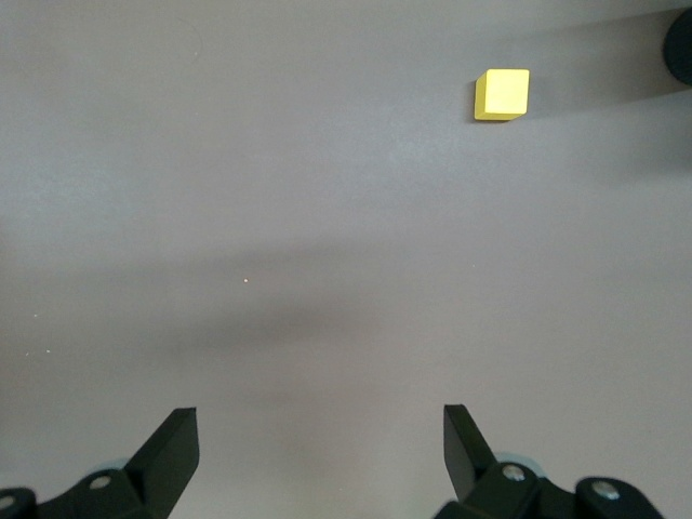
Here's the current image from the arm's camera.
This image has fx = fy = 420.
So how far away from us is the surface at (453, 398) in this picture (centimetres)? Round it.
60
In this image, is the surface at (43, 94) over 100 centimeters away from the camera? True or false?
False.
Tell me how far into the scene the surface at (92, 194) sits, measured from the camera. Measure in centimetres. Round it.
57
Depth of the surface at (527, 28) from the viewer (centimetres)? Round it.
52
